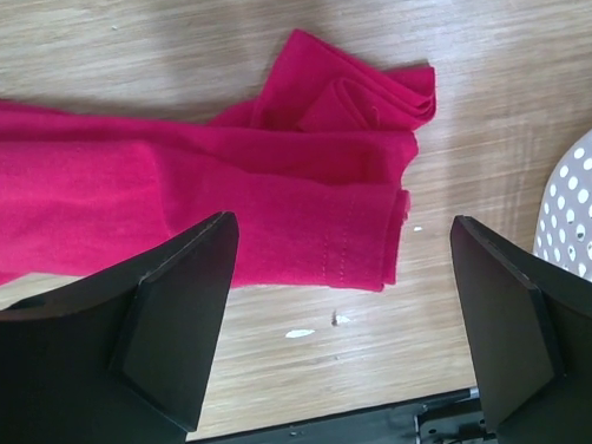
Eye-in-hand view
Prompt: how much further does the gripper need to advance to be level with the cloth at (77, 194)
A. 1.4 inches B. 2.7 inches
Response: A

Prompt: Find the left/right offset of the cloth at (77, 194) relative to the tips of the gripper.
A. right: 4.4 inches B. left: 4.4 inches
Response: B

